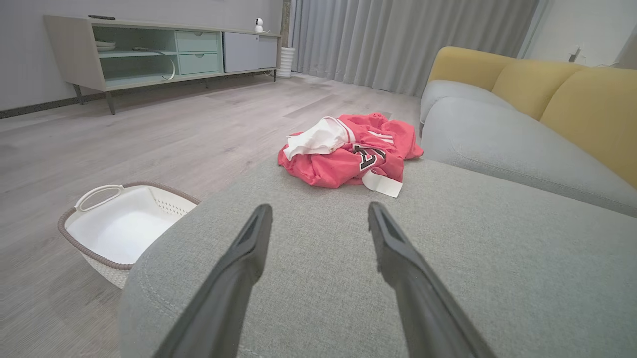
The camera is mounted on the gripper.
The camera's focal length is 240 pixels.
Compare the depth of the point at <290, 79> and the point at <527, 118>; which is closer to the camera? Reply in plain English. Going with the point at <527, 118>.
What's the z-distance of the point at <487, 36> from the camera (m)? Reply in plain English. I'd say 2.9 m.
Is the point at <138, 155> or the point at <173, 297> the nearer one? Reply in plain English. The point at <173, 297> is nearer the lens.
